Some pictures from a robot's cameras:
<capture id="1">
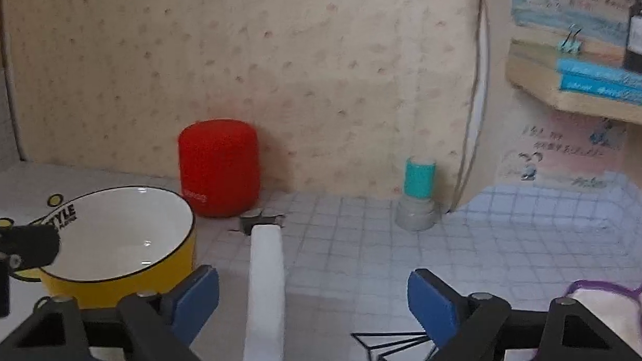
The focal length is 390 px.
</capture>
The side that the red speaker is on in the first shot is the left.
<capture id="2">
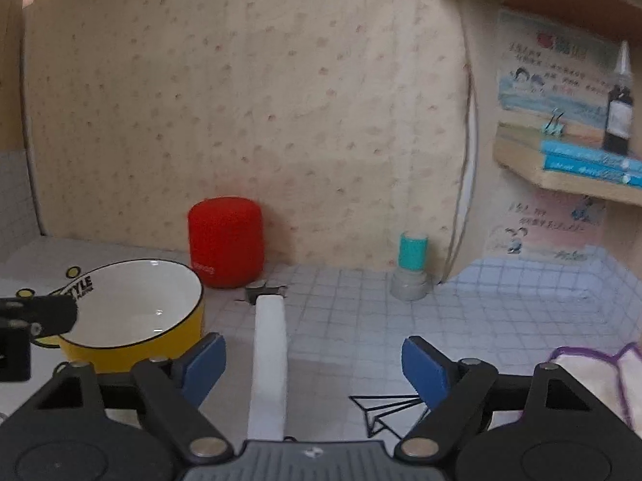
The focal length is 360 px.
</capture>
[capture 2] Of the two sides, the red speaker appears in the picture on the left.
